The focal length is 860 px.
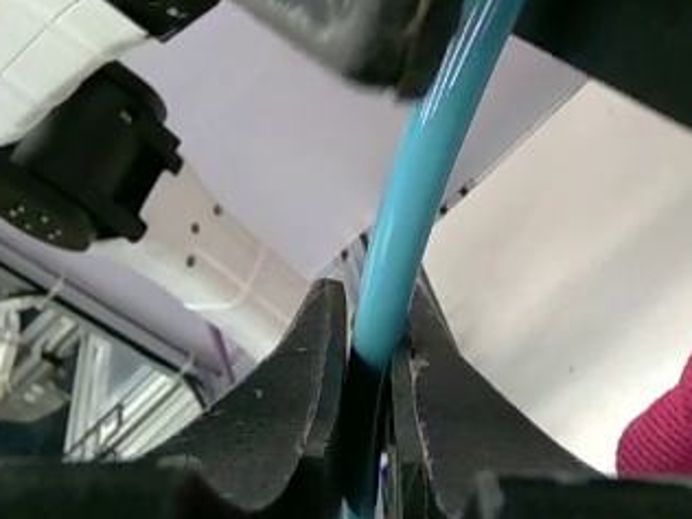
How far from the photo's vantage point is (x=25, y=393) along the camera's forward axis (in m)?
1.42

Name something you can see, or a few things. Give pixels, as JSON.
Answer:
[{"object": "teal hanger", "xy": [450, 86]}]

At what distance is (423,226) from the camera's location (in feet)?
0.33

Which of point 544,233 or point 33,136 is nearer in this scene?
point 33,136

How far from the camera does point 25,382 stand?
141.7cm

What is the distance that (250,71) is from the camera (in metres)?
0.83

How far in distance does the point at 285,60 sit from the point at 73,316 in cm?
35.3

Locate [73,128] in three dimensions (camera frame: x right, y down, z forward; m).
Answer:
(-0.139, -0.068, 0.442)

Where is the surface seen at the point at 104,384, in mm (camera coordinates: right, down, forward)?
(-333, 170, 1225)

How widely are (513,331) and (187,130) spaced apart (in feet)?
1.24

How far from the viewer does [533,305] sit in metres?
0.70

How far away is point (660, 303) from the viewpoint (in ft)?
1.99

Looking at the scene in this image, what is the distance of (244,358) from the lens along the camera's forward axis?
99.9cm

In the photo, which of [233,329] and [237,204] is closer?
[233,329]

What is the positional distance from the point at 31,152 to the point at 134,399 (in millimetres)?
732

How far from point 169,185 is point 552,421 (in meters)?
0.33

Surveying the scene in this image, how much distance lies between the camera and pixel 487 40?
8.5 cm

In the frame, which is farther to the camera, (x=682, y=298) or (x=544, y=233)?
(x=544, y=233)
